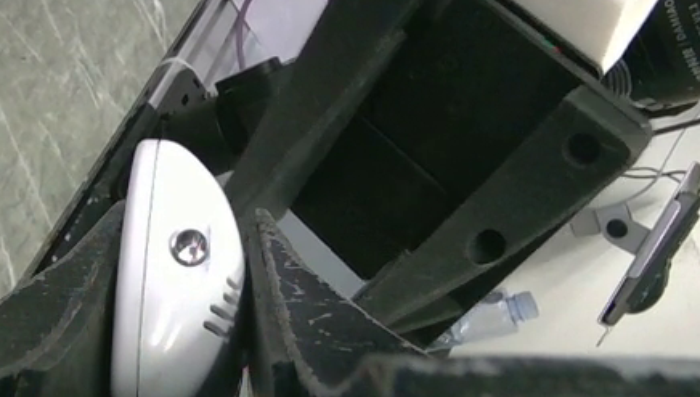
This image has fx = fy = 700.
I want to know how far the point at [219, 383] is from the camera. Give it in inches.
=> Relative to the camera, the point at [219, 383] sits at a depth of 4.1 inches.
Which one's further back, the point at [413, 49] or the point at [156, 77]?
=> For the point at [413, 49] versus the point at [156, 77], the deeper object is the point at [156, 77].
Please tell me the depth of the point at [130, 53] as seen from the camera. Give it in inches.
=> The z-distance from the camera to the point at [130, 53] is 22.4 inches.
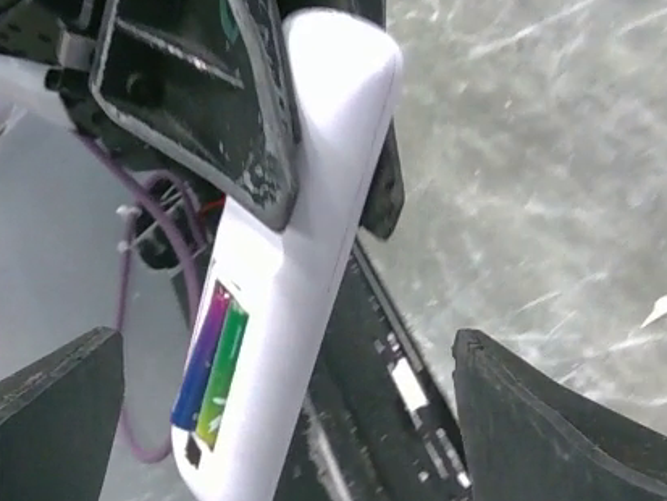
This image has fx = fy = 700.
I want to know how far the point at [423, 322] is from the camera. Give it in inches.
=> Relative to the camera, the point at [423, 322] sits at a depth of 15.4 inches.
Which one's further back, the point at [202, 466] or the point at [422, 341]?
=> For the point at [202, 466] versus the point at [422, 341], the deeper object is the point at [422, 341].
Please tell me the depth of the point at [590, 461] as seen from the camera. Give it in inches.
=> The z-distance from the camera to the point at [590, 461] is 3.0 inches.
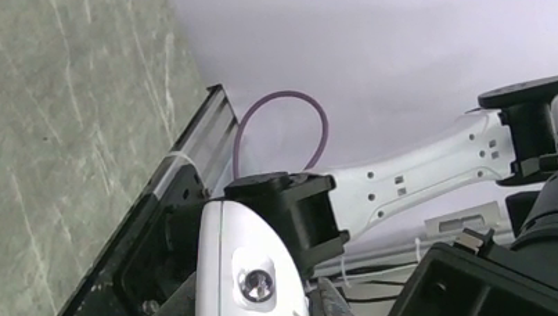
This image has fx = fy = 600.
I want to know how far the point at [375, 279] is from the camera. Give it in inches.
=> Relative to the camera, the point at [375, 279] sits at a depth of 32.6 inches.
Which one's further back, the point at [335, 129] or the point at [49, 31]?
=> For the point at [335, 129] versus the point at [49, 31], the deeper object is the point at [335, 129].
Please tell me the depth of the point at [503, 276] as seen from the camera. Give it in inches.
=> The z-distance from the camera to the point at [503, 276] is 7.9 inches.
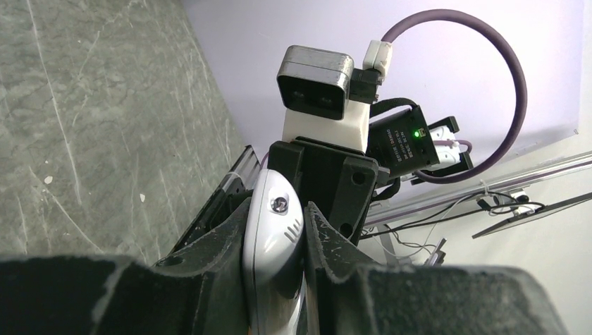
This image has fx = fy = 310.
I want to know how far the point at [13, 56] is from the camera. Give it in inches.
=> Relative to the camera, the point at [13, 56] sits at a depth of 9.8 inches.
Which one's further back, the point at [223, 63] or the point at [316, 191]?
=> For the point at [223, 63] versus the point at [316, 191], the deeper object is the point at [223, 63].
Please tell me the depth of the point at [425, 286] as seen from the camera. Give it in inches.
=> The z-distance from the camera to the point at [425, 286] is 1.3 inches.
